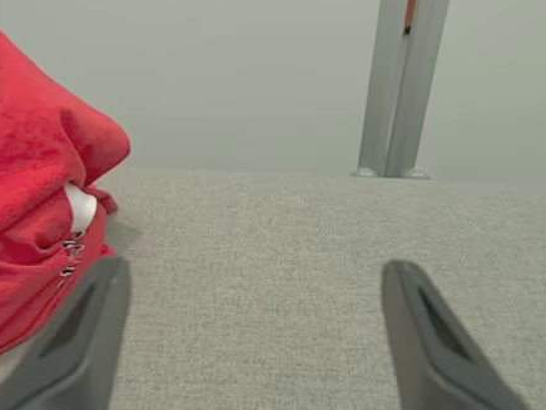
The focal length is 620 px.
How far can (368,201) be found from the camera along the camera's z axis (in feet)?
1.443

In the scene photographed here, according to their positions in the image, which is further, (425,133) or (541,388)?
(425,133)

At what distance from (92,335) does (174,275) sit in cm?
25.3

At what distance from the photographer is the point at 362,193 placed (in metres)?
0.454

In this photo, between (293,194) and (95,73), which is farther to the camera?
(95,73)

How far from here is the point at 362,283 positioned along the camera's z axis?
1.106 ft

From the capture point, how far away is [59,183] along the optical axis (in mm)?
279

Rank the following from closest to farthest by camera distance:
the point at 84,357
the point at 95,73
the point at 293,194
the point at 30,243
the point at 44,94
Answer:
the point at 84,357
the point at 30,243
the point at 44,94
the point at 293,194
the point at 95,73

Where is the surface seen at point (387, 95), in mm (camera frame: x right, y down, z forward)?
(142, -133, 774)

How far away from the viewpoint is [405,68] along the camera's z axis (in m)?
0.761

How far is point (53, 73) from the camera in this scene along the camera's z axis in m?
0.737

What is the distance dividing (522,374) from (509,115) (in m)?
0.571

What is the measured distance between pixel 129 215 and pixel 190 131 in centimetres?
39.5

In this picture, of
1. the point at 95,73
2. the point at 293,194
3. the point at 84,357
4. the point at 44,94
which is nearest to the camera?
the point at 84,357

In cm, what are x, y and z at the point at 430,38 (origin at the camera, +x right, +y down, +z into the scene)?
(18.6, -19.6, 74.7)

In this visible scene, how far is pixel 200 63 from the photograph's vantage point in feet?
2.435

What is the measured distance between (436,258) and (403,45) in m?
0.448

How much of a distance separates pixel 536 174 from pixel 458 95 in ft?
0.507

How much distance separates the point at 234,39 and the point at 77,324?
678mm

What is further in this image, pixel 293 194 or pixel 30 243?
pixel 293 194

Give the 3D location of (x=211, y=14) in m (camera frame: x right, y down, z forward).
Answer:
(-0.071, -0.220, 0.720)

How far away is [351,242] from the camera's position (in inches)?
14.78

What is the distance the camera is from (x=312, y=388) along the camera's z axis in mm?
267
